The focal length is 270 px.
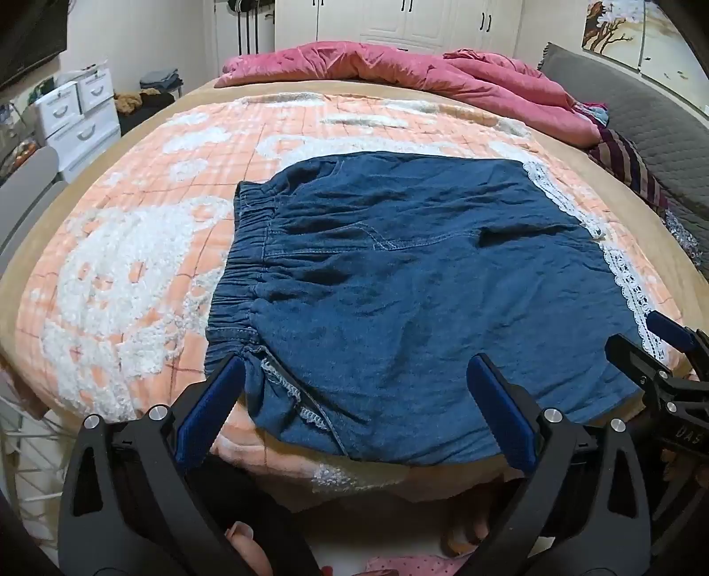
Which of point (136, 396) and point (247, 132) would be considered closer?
point (136, 396)

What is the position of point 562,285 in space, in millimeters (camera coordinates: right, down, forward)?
(212, 2, 219)

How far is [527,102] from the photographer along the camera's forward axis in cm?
71.8

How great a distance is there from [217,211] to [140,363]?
17.5 centimetres

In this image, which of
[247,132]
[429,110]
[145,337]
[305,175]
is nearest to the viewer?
[145,337]

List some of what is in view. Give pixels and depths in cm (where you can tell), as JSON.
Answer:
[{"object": "peach quilt", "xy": [132, 247], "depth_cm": 21.5}, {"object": "lace-hemmed denim shorts", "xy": [399, 292]}]

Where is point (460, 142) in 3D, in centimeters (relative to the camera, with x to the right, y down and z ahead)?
(19.9, -26.4, 43.7)

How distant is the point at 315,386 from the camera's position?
138 millimetres

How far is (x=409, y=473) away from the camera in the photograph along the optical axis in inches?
5.76

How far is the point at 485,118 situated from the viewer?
55.0 cm

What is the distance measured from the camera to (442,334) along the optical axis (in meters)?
0.179

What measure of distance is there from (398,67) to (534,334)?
3.295ft

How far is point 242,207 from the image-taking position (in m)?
0.244

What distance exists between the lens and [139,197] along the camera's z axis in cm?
27.2

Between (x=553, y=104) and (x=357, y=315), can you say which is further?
(x=553, y=104)

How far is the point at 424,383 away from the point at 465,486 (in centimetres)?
10.0

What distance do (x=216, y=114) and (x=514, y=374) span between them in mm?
703

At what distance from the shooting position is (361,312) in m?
0.187
